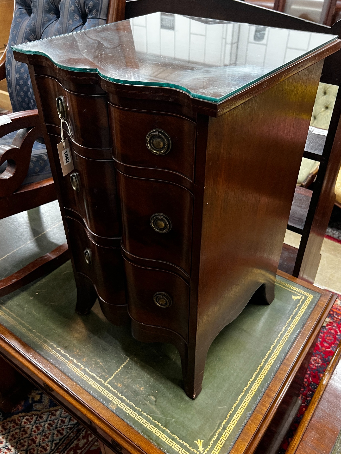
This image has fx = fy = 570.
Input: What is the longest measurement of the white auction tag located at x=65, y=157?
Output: The longest visible dimension of the white auction tag located at x=65, y=157 is 7.5 centimeters.
